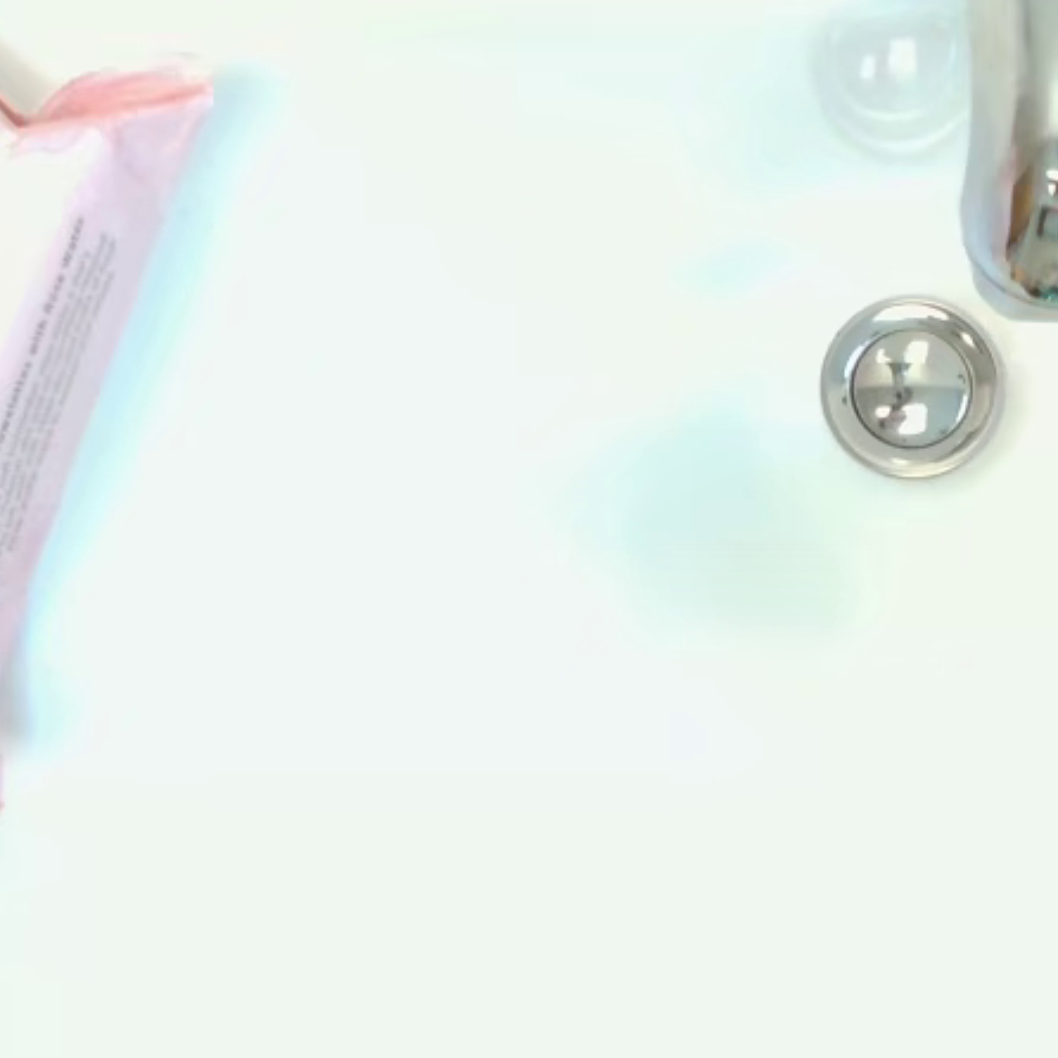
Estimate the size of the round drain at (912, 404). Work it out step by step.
Real size ≈ 5.7 cm
Edge pixels: (912, 300), (912, 477)
Size in the image = 477 - 300 = 177 px
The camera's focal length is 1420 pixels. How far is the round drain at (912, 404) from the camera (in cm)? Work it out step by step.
Depth = focal length × real size / size in the image = 1420 × 5.7 / 177 = 45.7 cm
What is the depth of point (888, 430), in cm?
44.7
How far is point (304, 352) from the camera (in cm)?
47.0
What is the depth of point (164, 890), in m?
0.462
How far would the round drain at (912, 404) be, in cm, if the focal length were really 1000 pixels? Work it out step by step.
Depth = focal length × real size / size in the image = 1000 × 5.7 / 177 = 32.2 cm
